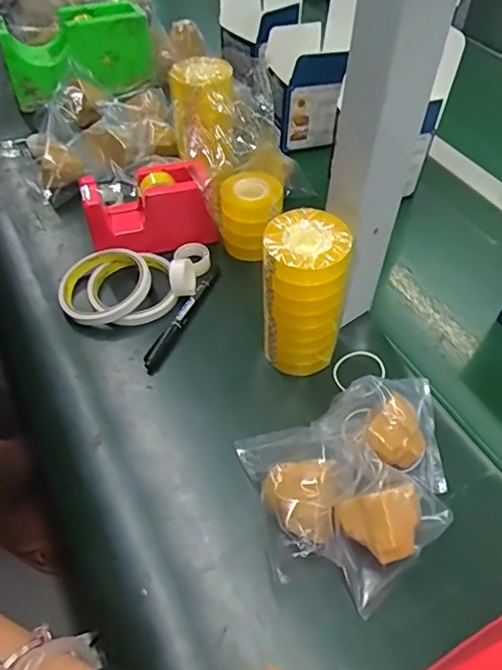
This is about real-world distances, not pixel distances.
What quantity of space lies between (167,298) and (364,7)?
0.950 ft

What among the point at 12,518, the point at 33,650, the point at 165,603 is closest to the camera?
the point at 33,650

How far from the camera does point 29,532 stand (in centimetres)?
95.2

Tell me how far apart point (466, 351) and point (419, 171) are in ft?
0.75

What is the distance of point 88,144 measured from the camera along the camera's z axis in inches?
22.39

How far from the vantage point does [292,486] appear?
339 millimetres

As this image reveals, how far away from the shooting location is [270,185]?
51.7 centimetres

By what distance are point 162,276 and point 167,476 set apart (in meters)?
0.21

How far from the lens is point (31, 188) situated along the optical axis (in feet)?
1.86

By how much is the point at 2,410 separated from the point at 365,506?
1.796 ft

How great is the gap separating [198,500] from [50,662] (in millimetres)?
141

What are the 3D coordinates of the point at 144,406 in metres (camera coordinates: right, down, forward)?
(-0.090, 0.060, 0.437)

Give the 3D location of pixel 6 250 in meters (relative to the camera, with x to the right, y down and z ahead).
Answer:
(-0.285, -0.098, 0.599)

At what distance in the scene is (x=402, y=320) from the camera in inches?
20.14

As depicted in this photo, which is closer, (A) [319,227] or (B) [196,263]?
(A) [319,227]

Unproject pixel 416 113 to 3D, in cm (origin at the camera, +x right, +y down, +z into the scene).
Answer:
(10.6, -14.2, 32.8)

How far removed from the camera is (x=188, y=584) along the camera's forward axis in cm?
35.2

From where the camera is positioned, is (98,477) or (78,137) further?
(78,137)

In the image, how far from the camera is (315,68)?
59.1 cm

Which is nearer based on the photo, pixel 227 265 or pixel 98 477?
pixel 98 477

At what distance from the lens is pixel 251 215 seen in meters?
0.51

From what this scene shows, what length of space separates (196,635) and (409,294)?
364 millimetres

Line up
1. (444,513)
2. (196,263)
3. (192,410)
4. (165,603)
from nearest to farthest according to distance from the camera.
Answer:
1. (165,603)
2. (444,513)
3. (192,410)
4. (196,263)
